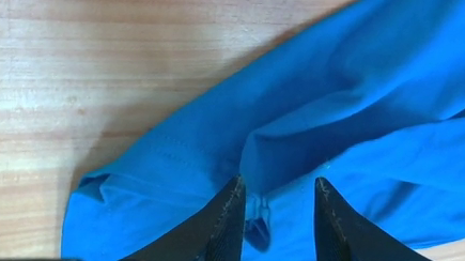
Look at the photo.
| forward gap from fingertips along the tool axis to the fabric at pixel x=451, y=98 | 0.071 m |
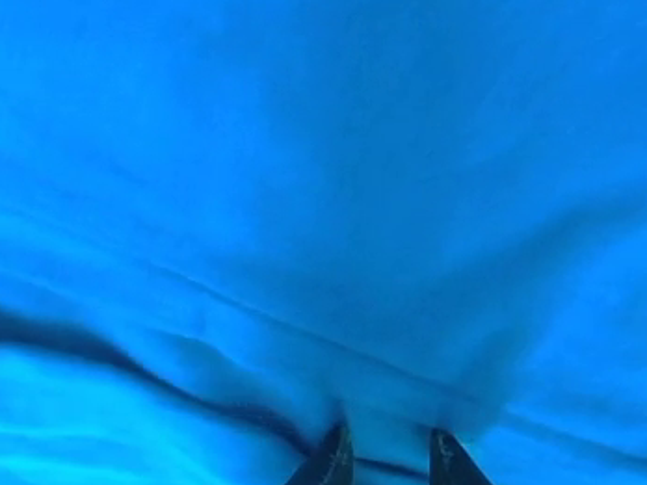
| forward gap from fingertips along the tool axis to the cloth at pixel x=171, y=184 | 0.017 m |
